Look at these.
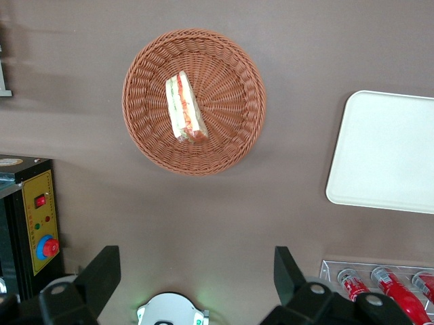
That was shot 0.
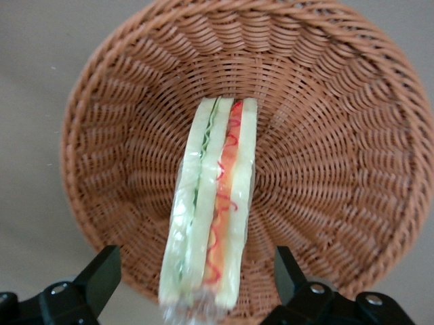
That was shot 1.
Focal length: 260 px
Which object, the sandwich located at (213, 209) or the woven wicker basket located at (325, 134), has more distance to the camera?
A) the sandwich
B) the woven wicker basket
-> B
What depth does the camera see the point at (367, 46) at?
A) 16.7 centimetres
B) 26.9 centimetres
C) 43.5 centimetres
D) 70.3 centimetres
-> A
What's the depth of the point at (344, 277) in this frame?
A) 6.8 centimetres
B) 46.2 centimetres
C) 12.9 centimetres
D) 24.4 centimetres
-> D
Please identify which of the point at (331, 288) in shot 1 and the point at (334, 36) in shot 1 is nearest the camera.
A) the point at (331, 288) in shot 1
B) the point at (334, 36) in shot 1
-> A
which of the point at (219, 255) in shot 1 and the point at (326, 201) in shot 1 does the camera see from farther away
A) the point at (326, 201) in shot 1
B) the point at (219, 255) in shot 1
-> A
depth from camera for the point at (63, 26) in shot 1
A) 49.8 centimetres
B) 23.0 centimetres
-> B
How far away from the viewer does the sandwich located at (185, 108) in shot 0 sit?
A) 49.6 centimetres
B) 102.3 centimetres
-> A
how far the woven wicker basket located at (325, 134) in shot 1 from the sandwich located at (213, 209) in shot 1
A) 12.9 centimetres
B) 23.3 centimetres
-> A
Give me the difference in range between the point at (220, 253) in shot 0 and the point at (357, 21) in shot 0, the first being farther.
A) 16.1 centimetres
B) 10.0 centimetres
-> A
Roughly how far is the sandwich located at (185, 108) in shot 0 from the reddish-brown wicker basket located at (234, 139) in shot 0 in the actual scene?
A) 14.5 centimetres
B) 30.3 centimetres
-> A
